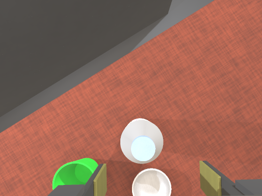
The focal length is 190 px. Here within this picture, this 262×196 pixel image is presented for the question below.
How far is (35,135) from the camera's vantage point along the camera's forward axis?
1.444 ft

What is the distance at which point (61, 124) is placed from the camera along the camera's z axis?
44.0cm

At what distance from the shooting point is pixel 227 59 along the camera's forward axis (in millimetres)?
443

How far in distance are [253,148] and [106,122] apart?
0.340 meters

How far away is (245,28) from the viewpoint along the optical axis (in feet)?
1.468

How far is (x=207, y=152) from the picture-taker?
1.397ft

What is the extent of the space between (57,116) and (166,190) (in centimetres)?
29.1

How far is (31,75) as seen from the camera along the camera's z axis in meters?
1.033

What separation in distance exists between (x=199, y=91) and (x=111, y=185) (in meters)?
0.291

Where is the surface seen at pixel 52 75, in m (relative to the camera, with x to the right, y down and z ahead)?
(-0.463, -0.135, 1.175)

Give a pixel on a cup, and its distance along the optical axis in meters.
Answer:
(75,172), 0.427 meters

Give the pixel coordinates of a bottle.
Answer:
(142, 143)

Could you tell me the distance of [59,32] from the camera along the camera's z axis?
2.730 ft

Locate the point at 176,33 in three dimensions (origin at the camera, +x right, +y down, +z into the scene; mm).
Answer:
(108, -152, 451)

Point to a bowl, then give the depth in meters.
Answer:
[151, 184], 0.420 meters

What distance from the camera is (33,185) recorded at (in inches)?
16.96

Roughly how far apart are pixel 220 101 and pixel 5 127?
1.347 metres
